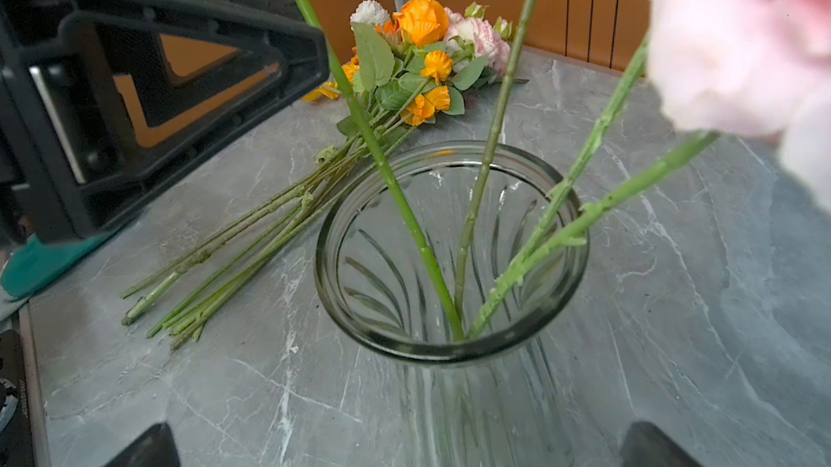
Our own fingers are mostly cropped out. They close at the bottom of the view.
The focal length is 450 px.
The fuzzy stem @ column 484, row 173, left of the hand or right of it? Use a full sentence. Answer: In the photo, the fuzzy stem @ column 484, row 173 is found to the right of the gripper.
The fuzzy stem @ column 484, row 173 — how far ahead of the fingertips along the approach axis, in inches? Use a full sentence. Answer: The forward distance from the fingertips along the tool axis to the fuzzy stem @ column 484, row 173 is 4.6 in.
